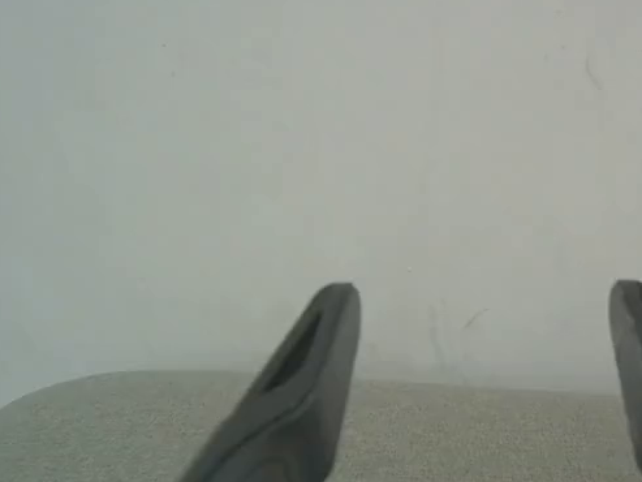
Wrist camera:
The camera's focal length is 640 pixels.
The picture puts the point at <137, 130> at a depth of 60.8 centimetres.
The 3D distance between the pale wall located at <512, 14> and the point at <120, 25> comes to 31.9 centimetres.
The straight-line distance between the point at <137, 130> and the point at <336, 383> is 55.0 centimetres.
